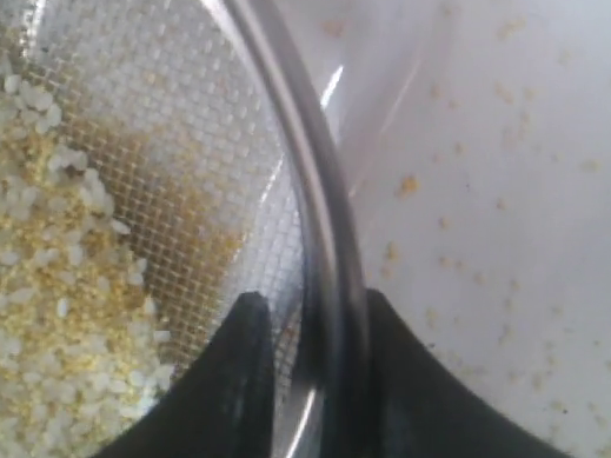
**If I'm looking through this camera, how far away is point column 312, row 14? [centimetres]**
About 12 cm

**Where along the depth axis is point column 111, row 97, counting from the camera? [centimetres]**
About 12 cm

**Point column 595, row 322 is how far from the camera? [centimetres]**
About 13 cm

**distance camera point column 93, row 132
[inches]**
About 5 in

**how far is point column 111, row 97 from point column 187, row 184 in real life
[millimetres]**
About 24 mm

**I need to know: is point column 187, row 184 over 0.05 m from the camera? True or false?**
True

